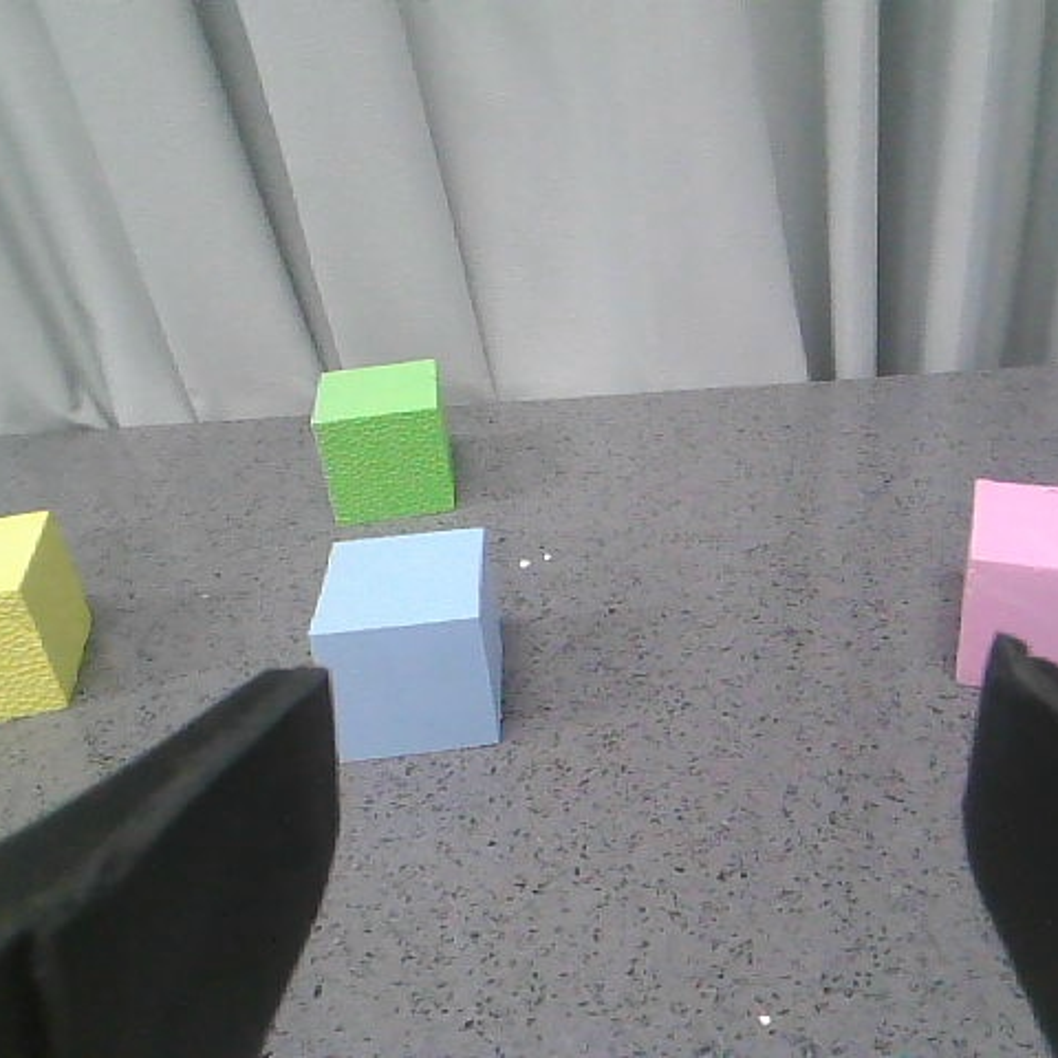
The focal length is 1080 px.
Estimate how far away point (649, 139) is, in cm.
61.0
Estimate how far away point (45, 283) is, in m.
0.646
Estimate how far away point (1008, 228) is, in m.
0.668
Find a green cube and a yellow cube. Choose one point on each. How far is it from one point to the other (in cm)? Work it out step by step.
Green cube: at (382, 437), depth ~ 53.5 cm
Yellow cube: at (9, 618), depth ~ 42.0 cm
Difference in the image plane ~ 13.6 cm
Depth difference = 53.5 - 42.0 = 11.5 cm
Straight-line distance = sqrt(difference in the image plane**2 + depth difference**2) = sqrt(13.6**2 + 11.5**2) = 17.8 cm
